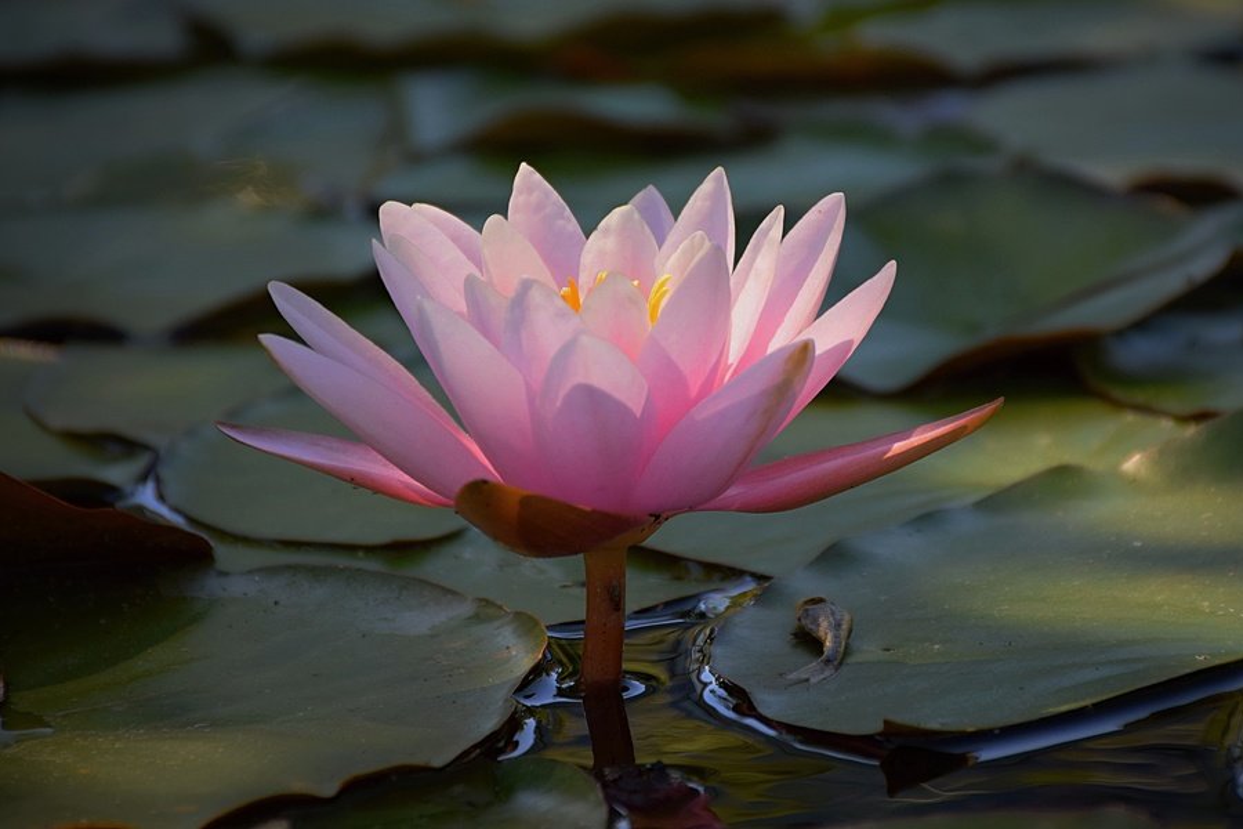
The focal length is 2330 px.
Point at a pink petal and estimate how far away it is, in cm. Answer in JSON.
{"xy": [841, 464], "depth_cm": 38.4}
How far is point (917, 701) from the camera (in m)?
0.391
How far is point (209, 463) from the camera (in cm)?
51.2
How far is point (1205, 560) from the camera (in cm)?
42.9
